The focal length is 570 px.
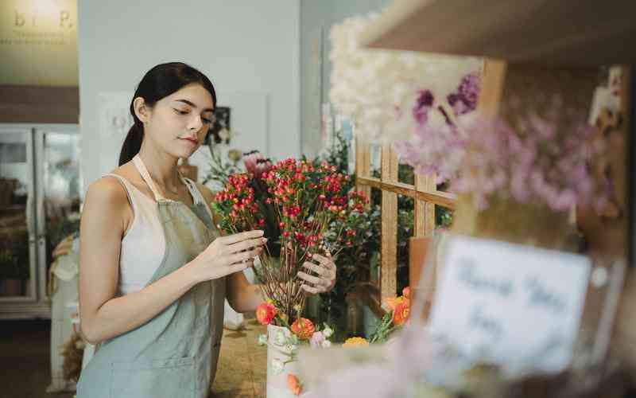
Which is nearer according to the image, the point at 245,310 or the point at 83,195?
the point at 245,310

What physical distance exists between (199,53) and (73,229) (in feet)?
9.20

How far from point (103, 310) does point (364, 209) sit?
1044 millimetres

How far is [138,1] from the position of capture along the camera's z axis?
356cm

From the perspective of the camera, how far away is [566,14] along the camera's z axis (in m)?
0.42

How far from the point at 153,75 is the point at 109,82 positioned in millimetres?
2288

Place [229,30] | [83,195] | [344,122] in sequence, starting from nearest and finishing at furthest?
1. [344,122]
2. [229,30]
3. [83,195]

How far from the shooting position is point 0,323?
6.20 metres

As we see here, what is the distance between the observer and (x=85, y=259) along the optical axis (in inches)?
50.8

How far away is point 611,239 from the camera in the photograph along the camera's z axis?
55 centimetres

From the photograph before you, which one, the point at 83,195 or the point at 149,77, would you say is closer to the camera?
the point at 149,77

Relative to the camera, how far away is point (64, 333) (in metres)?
4.02

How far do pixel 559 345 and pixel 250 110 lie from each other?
3.37m

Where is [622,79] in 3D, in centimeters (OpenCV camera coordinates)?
(30, -12, 55)

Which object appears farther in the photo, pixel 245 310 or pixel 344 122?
pixel 344 122

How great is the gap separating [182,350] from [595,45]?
3.94ft

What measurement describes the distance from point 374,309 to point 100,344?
102 cm

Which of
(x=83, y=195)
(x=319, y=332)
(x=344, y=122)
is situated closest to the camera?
(x=319, y=332)

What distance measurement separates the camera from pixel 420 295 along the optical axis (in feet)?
1.93

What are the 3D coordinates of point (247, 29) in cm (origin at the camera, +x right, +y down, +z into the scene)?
(-45, -108, 367)

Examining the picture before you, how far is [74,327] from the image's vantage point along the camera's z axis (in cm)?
394

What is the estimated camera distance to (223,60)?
3.65m

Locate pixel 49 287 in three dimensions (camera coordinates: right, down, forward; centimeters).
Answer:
(-191, 63, 406)
